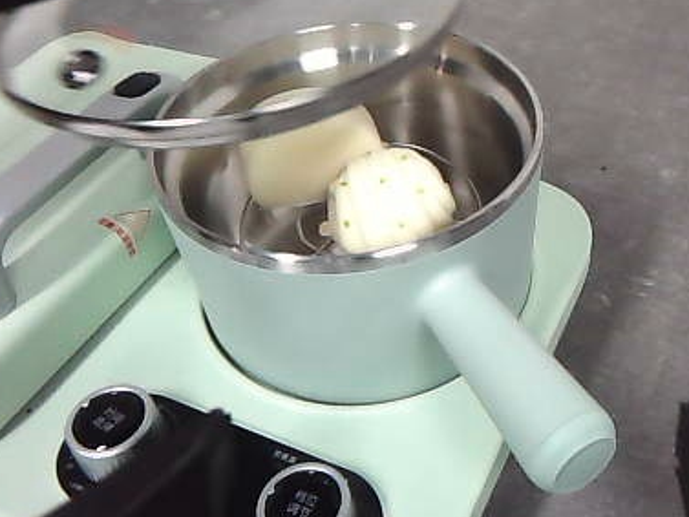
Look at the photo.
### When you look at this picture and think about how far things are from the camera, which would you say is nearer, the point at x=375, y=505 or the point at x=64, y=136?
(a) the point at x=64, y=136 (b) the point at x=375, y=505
b

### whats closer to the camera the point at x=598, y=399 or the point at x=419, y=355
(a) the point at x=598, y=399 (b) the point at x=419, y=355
b

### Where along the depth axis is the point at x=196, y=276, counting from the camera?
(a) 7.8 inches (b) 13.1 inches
b

